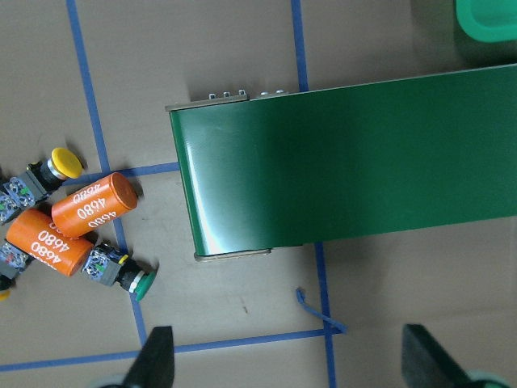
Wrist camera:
How long would the orange cylinder near (101, 202) be if I held it up to a ruler? Tell me briefly.

3.5 inches, roughly.

Grasp planning: width of the orange cylinder near (101, 202)? Tell me briefly.

1.7 inches

